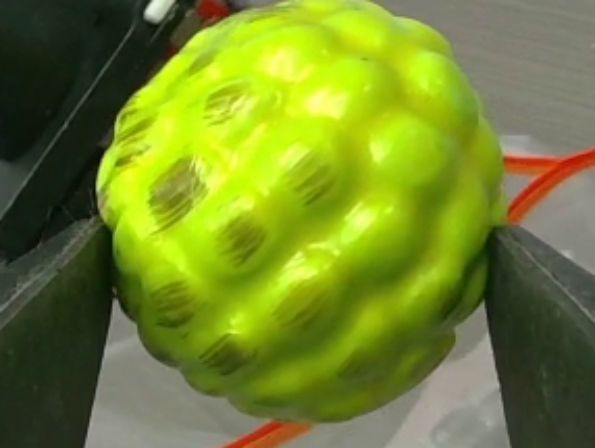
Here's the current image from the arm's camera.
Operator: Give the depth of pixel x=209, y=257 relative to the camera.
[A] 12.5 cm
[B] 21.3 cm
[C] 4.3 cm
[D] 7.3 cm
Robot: A
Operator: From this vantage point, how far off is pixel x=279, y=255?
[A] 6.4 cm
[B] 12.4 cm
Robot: B
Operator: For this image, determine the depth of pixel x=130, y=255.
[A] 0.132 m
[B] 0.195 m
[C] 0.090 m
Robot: A
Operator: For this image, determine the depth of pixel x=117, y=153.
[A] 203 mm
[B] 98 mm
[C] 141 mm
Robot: C
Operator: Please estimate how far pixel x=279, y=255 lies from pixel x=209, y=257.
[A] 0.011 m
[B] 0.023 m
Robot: A
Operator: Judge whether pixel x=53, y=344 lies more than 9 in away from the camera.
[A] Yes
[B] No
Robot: B
